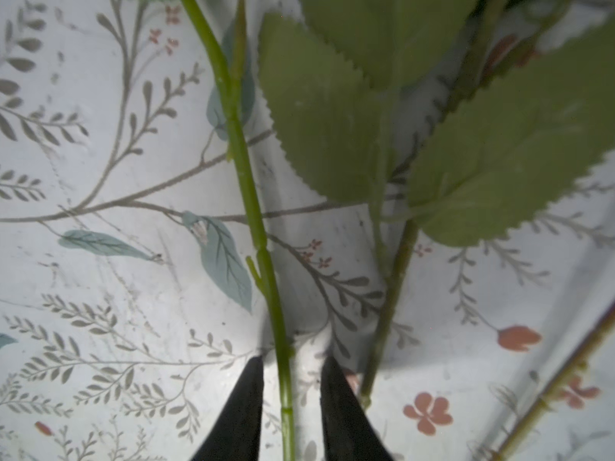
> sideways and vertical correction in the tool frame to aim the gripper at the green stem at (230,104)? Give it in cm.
left 2.0cm; up 8.4cm
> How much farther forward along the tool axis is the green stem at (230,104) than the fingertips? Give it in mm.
roughly 22mm
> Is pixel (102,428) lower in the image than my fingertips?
yes
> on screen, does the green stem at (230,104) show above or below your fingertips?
above
